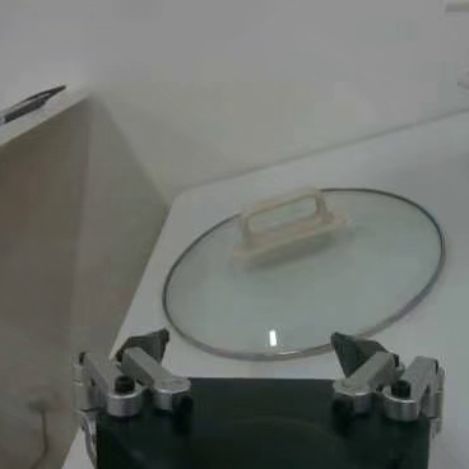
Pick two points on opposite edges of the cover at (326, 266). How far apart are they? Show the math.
Actual size ≈ 27.1 cm
Edges: (166, 316), (441, 232)
Size in pixels = √((441 − 166)² + (316 − 232)²) = 288 px
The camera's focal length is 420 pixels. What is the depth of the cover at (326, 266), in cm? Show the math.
Depth = focal length × actual size ÷ size in pixels = 420 × 27.1 ÷ 288 = 39.5 cm
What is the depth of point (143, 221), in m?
0.753
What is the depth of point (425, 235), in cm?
39.3
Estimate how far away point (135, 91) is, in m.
0.645
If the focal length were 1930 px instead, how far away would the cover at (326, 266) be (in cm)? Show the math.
Depth = focal length × actual size ÷ size in pixels = 1930 × 27.1 ÷ 288 = 181.6 cm
